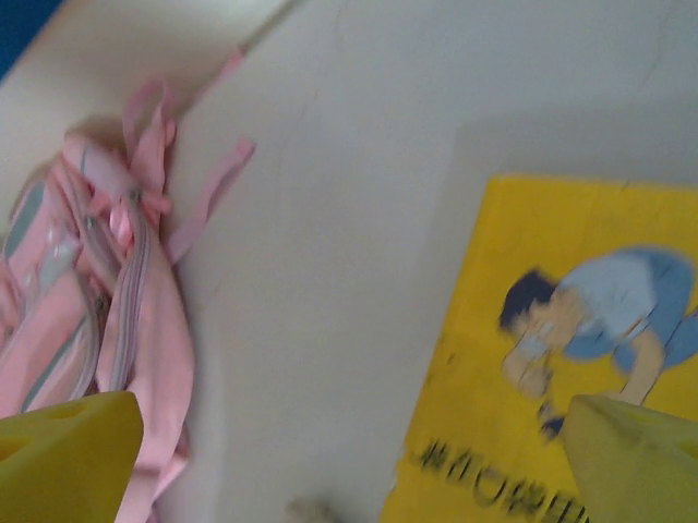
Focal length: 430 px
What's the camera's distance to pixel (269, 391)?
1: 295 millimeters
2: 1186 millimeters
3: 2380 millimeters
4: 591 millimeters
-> 1
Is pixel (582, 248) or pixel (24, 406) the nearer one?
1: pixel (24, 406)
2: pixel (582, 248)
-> 2
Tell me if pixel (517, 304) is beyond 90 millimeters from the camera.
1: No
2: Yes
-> 2
